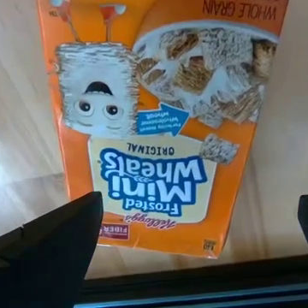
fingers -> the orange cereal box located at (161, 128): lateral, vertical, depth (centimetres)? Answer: 1.6 centimeters to the left, then 2.9 centimeters up, then 0.6 centimeters forward
